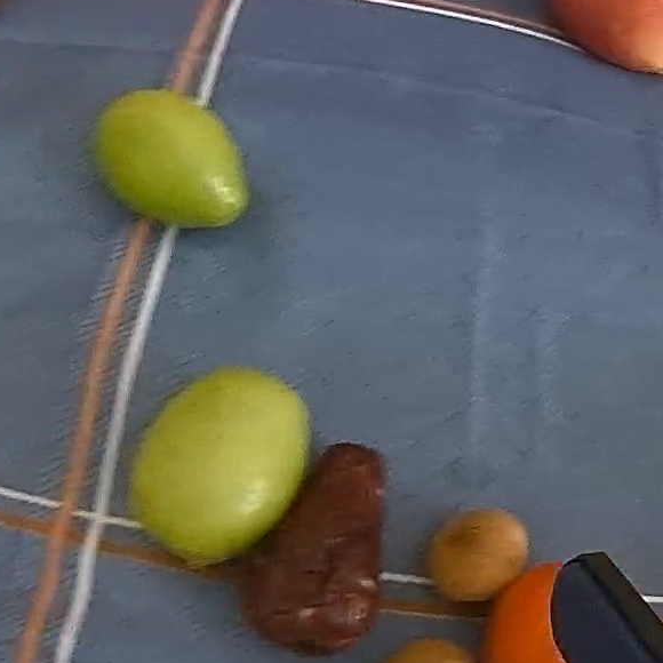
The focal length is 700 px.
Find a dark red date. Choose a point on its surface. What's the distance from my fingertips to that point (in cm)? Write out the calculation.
Where the fingertips would meet: at (252, 528), depth ≈ 13.1 cm
Dark red date: at (321, 549), depth ≈ 15.9 cm
Ahead = object depth - fingertip depth = 15.9 - 13.1 = 2.8 cm
Right of the fingertips ≈ 1.6 cm
Down from the fingertips ≈ 1.3 cm
Straight-line distance = √(ahead² + right² + down²) = √(2.8² + 1.6² + 1.3²) = 3.5 cm
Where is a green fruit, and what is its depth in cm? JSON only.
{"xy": [221, 480], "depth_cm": 16.3}
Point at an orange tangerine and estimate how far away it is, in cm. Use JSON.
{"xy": [527, 639], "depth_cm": 14.9}
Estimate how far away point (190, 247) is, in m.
0.221
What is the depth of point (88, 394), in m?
0.202
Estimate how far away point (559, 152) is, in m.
0.234
